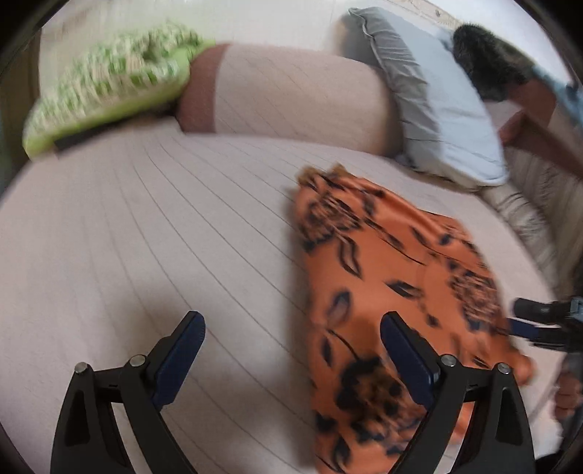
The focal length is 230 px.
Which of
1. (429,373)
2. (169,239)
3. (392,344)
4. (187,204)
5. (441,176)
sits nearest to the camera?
(429,373)

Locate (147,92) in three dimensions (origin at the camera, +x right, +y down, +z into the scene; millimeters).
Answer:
(-250, -257, 274)

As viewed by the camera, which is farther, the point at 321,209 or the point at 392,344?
the point at 321,209

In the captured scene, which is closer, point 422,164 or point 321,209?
point 321,209

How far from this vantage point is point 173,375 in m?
0.068

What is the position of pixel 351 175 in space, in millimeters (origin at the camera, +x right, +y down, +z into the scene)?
(71, -72, 253)

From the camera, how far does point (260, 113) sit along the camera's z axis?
410 millimetres

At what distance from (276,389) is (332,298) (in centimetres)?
7.8

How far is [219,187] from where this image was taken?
286 mm

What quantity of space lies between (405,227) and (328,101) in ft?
1.092

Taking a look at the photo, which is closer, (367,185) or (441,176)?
(367,185)

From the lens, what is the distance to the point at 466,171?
33.6 cm

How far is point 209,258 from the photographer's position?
20.3 cm

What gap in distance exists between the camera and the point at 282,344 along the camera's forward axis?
16.0 centimetres

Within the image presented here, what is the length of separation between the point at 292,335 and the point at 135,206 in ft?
0.795

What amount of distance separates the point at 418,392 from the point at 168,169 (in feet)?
1.240

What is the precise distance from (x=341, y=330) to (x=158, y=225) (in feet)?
0.704

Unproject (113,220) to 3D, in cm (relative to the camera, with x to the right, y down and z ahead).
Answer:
(-21.7, -2.4, 21.3)

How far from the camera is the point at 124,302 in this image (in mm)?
153

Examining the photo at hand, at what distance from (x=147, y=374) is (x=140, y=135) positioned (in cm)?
49.1

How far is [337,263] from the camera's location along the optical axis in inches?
6.68

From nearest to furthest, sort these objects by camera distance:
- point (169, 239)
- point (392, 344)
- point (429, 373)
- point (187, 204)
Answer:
1. point (429, 373)
2. point (392, 344)
3. point (169, 239)
4. point (187, 204)

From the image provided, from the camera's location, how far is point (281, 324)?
0.173 metres
